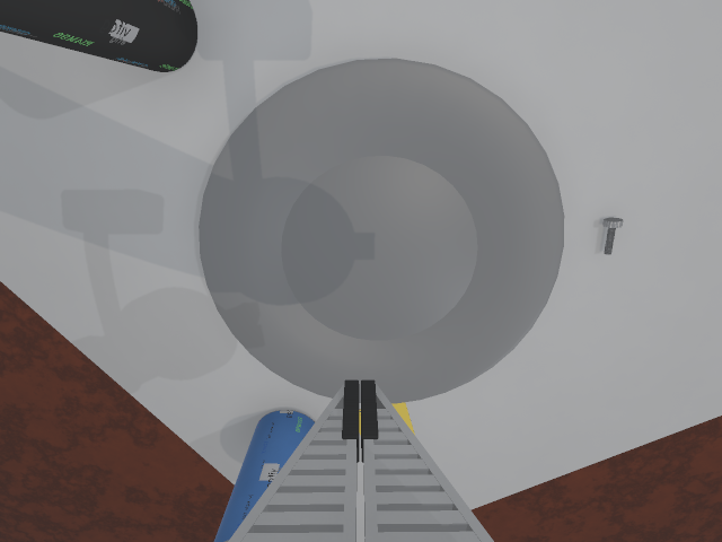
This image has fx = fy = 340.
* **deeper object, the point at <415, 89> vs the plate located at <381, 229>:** the plate located at <381, 229>
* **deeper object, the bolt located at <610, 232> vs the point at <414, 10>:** the bolt located at <610, 232>
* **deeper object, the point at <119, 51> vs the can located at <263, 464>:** the can located at <263, 464>
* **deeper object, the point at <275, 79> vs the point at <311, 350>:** the point at <311, 350>
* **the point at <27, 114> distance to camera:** 9.4 inches
